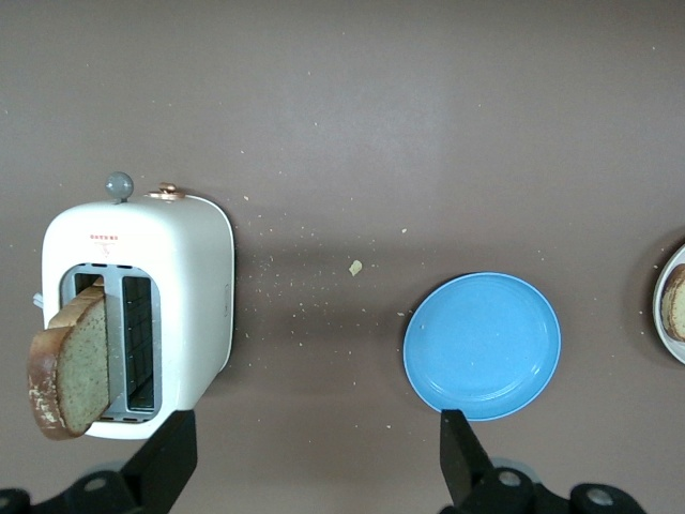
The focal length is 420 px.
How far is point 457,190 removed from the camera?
50.1 centimetres

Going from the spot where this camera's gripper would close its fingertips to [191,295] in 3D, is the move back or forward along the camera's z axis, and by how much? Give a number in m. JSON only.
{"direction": "forward", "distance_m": 0.210}

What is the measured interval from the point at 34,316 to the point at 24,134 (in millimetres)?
225

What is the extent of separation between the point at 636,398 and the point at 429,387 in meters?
0.285

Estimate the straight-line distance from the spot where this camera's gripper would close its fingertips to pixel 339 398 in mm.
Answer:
406

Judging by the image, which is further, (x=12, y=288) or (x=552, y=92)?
(x=12, y=288)

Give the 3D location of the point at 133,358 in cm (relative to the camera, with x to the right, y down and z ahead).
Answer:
(-20.3, 9.2, 39.3)

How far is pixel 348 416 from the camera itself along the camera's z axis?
55.7 cm

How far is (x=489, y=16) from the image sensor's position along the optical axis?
18.29 inches

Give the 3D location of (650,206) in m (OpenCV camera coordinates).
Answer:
(0.375, -0.068, 0.506)

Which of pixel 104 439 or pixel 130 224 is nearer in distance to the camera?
pixel 130 224

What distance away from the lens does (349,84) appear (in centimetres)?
47.7

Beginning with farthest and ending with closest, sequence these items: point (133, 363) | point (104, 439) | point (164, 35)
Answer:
point (104, 439) > point (164, 35) > point (133, 363)

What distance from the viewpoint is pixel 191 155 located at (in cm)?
49.1

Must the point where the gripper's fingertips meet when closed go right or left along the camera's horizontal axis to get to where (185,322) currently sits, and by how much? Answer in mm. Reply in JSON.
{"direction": "left", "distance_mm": 133}

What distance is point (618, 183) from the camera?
50.1 cm

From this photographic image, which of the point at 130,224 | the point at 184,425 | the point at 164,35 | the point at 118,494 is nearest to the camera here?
the point at 118,494

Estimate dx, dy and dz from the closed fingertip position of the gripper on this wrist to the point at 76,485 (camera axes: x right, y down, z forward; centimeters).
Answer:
(-5.7, -0.6, -6.1)

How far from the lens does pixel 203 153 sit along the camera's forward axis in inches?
19.31

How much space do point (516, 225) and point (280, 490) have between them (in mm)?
480

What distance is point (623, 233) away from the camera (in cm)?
51.3

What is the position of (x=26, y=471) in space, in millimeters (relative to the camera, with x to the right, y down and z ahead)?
(-443, 291, 572)

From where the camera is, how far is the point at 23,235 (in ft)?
1.663

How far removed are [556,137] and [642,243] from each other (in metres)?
0.176

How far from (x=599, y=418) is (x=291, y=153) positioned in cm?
53.8

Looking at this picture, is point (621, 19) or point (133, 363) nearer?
point (133, 363)

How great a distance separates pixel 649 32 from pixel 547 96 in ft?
0.423
